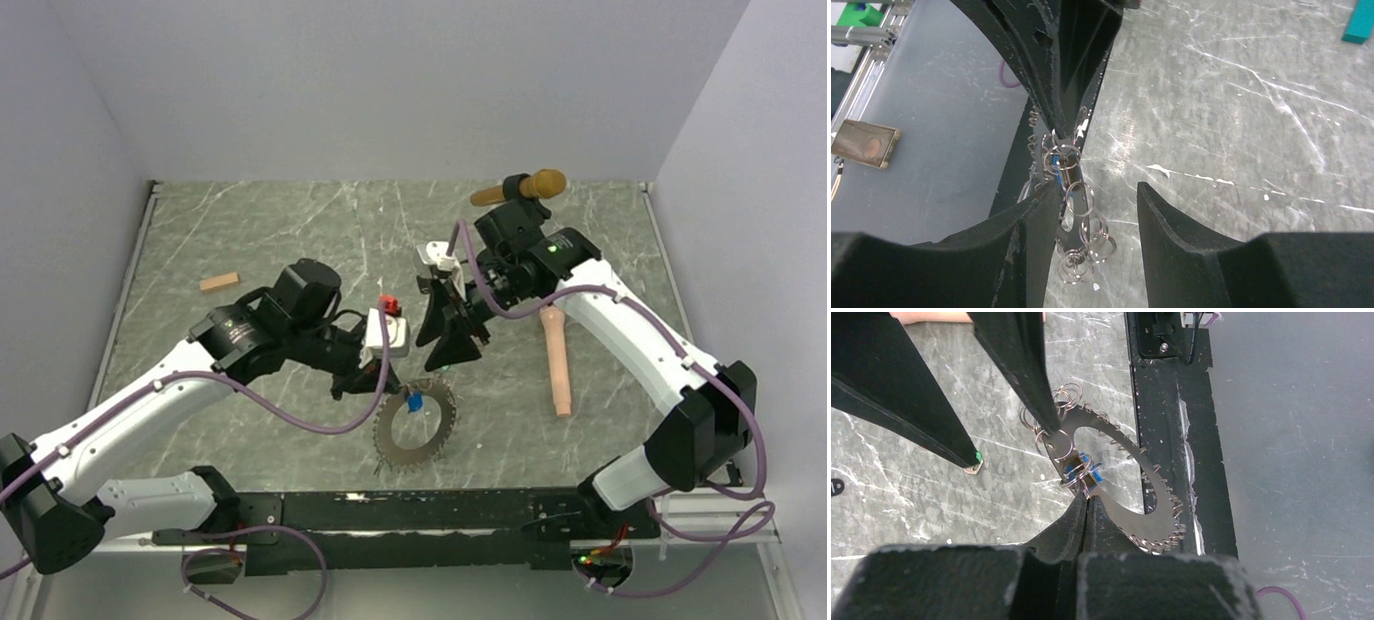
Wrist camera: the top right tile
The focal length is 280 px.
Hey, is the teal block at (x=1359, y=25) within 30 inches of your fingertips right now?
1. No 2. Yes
2.
